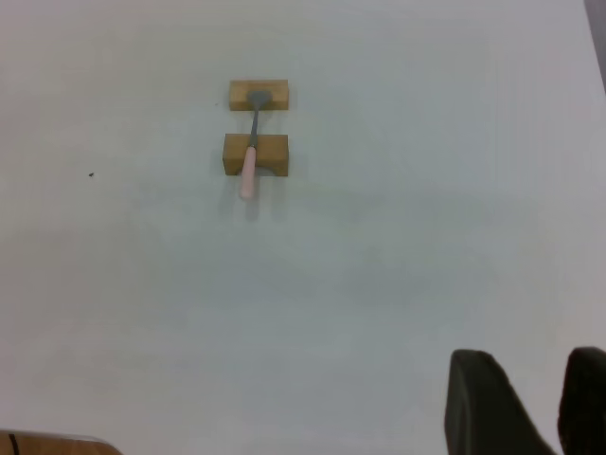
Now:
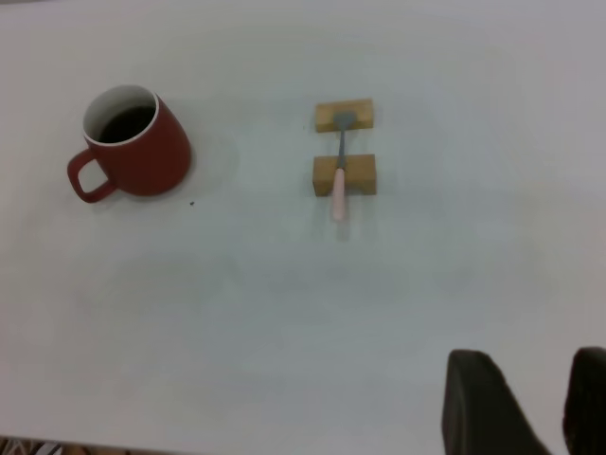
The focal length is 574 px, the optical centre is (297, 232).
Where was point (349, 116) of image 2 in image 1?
[264, 95]
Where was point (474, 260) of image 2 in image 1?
[379, 245]
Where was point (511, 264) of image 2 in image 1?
[414, 251]
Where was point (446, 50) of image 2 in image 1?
[363, 39]
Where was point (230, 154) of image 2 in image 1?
[137, 126]
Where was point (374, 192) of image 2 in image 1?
[286, 174]
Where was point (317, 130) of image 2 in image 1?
[231, 108]
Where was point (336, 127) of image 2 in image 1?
[250, 106]
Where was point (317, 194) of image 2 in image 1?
[227, 172]
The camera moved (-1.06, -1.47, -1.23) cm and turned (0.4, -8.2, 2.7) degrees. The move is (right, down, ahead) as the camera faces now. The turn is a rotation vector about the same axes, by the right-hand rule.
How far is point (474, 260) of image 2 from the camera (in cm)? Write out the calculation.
In image 1: (379, 245)
Lens distortion: small
With the camera's turn undone = (379, 245) rotated by (-0.4, 8.2, -2.7) degrees = (466, 244)
Shift in y = 244 − 260 = -16 px
Pixels from centre = 244 − 232 = 12 px
Depth = (focal length × move down − pixels from centre × move ahead) ÷ shift = (574 × (-1.47) − 12 × (-1.23)) ÷ (-16) = (-843.78 − (-14.76)) ÷ (-16) = -829.02 ÷ (-16) = 51.8 cm
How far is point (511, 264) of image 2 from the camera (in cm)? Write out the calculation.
In image 1: (414, 251)
Lens distortion: small
With the camera's turn undone = (414, 251) rotated by (-0.4, 8.2, -2.7) degrees = (504, 248)
Shift in y = 248 − 264 = -16 px
Pixels from centre = 248 − 232 = 16 px
Depth = (focal length × move down − pixels from centre × move ahead) ÷ shift = (574 × (-1.47) − 16 × (-1.23)) ÷ (-16) = (-843.78 − (-19.68)) ÷ (-16) = -824.1 ÷ (-16) = 51.5 cm
